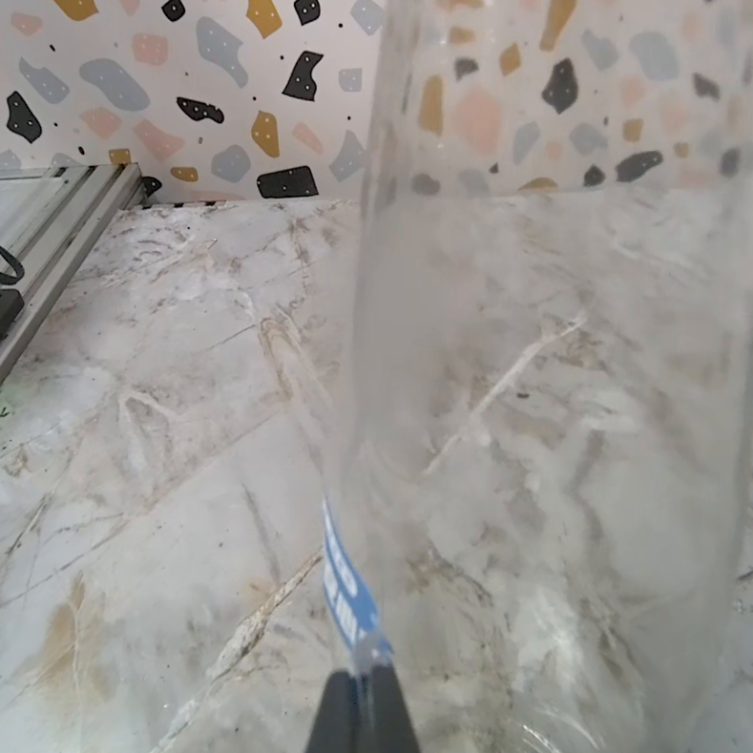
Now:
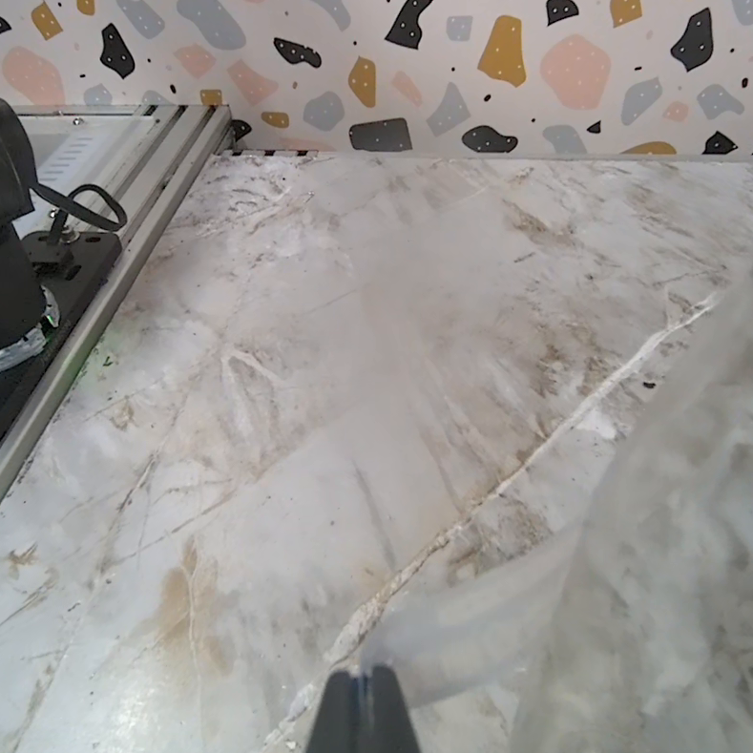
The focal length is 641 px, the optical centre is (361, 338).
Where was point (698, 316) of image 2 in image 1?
[570, 330]
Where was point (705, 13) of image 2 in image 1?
[566, 63]
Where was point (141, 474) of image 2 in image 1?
[32, 517]
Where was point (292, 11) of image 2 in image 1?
[192, 72]
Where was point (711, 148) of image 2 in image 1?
[590, 180]
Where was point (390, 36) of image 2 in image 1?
[287, 90]
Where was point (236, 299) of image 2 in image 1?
[136, 343]
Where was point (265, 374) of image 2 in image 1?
[161, 411]
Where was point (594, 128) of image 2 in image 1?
[493, 169]
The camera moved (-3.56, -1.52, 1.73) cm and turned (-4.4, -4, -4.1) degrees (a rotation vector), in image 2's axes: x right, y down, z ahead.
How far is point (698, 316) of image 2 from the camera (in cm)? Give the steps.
Same point in image 1: (570, 330)
Lens distortion: small
Without the rotation = (570, 330) rotated by (4.4, 4, 4.1) degrees = (623, 297)
Shift in x = 623 - 698 = -75 px
Pixels from centre = 623 - 361 = 262 px
Depth = (focal length * move right - pixels from centre * move ahead) / shift = (641 * (-3.56) - 262 * 1.73) / (-75) = (-2281.96 - 453.26) / (-75) = -2735.22 / (-75) = 36.5 cm
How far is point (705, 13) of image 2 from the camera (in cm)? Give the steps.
Same point in image 1: (566, 63)
Lens distortion: small, but non-square pixels can throw off triangulation
Estimated depth ≈ 50.5 cm
